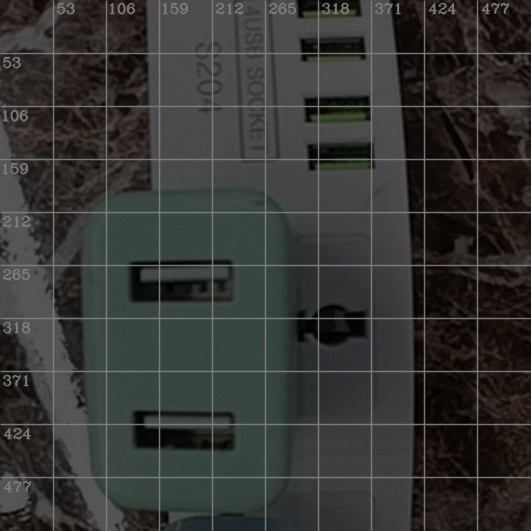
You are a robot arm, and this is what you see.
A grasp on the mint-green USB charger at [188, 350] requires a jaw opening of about 1.0 inches.
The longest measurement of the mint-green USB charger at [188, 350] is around 1.5 inches.
